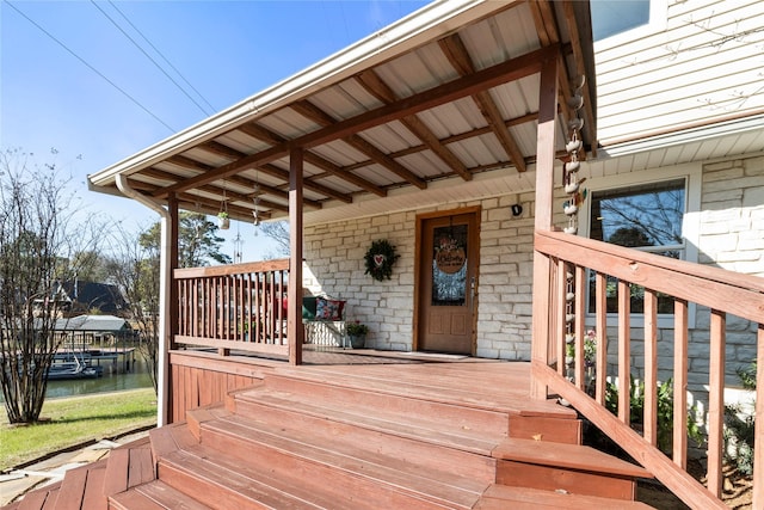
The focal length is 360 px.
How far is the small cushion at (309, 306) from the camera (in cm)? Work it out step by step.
Edge pixels: (310, 296), (309, 319)
Real size: about 34.3 cm
Size in the image = sqrt((310 - 309)^2 + (319 - 296)^2) = 23 px
Depth = focal length * real size / size in the image = 360 * 34.3 / 23 = 536.9 cm
